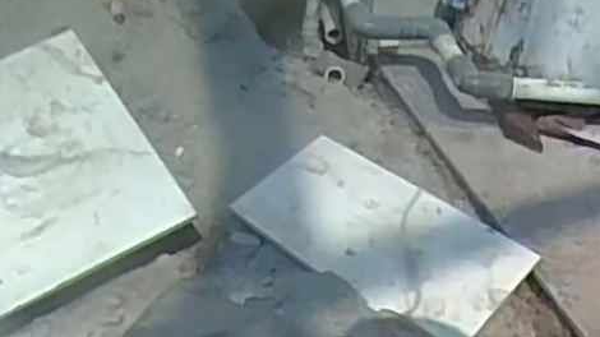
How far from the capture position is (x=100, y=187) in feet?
3.070

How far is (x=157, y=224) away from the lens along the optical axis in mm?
877

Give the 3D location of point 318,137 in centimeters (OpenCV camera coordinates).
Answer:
(2.2, -3.7, 103.4)

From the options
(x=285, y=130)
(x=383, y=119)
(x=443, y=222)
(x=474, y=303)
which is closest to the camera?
(x=474, y=303)

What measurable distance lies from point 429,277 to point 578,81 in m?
0.390

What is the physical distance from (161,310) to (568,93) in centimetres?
57.7

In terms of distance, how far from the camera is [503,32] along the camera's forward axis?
114.1 centimetres

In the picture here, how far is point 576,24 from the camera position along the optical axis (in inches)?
42.43

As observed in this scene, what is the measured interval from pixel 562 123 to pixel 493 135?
0.292ft

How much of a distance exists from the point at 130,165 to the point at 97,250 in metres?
0.124

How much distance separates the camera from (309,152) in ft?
3.323

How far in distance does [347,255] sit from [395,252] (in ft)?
0.157

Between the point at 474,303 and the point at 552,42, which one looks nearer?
the point at 474,303

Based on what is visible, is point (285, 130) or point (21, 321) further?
point (285, 130)

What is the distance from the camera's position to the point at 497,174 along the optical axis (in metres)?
1.064

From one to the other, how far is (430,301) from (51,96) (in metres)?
0.544

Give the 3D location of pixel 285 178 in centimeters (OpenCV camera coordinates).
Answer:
(-1.6, 1.1, 96.6)

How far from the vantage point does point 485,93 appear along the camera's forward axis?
108.1 centimetres

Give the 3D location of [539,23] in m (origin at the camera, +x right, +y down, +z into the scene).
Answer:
(0.306, -0.185, 1.114)

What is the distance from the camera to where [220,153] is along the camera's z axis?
106.9 centimetres

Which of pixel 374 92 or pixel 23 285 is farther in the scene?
pixel 374 92

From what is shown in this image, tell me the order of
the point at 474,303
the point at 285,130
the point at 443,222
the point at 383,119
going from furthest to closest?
1. the point at 383,119
2. the point at 285,130
3. the point at 443,222
4. the point at 474,303

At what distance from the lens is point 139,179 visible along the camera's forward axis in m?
0.932
